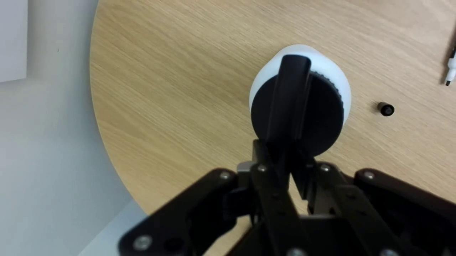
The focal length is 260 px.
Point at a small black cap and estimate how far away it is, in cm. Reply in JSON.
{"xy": [385, 109], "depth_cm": 37.7}
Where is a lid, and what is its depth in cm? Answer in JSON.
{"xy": [322, 113], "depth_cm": 19.4}
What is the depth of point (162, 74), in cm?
46.3
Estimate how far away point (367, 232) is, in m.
0.078
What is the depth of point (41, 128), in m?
0.464
